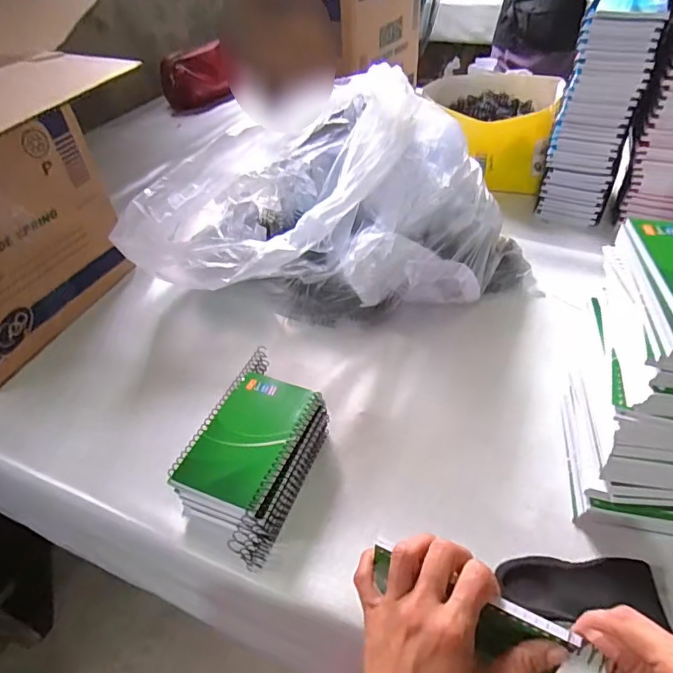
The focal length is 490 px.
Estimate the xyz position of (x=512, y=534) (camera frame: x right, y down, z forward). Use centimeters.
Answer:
(14.5, 16.4, 40.1)

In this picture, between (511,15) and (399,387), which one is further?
(511,15)

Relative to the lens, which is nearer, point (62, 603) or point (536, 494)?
point (536, 494)

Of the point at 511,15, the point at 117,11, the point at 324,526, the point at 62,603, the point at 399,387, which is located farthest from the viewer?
the point at 511,15

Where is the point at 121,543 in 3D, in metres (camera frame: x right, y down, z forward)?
(-0.215, 0.206, 0.486)

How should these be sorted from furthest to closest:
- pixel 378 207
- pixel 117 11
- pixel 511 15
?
pixel 511 15, pixel 117 11, pixel 378 207

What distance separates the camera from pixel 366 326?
59.9cm

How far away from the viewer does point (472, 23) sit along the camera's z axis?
85.04 inches

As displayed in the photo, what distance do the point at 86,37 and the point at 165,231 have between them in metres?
0.994

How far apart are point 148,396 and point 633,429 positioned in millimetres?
478

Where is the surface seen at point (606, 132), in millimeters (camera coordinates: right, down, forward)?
(368, -278, 665)

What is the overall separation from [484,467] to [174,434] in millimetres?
332

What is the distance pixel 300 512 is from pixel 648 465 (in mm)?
274

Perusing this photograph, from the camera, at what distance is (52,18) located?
0.791m

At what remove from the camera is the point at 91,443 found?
0.519 m

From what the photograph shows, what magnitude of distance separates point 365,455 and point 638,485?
0.744ft

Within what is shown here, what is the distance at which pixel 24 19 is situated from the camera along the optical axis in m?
0.753

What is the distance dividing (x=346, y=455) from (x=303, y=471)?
0.051 m

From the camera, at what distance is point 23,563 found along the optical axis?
1.111 metres

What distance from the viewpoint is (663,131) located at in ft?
2.055

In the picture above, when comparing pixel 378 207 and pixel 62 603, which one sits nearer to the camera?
pixel 378 207

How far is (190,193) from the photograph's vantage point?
0.587 m

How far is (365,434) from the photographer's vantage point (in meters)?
0.493
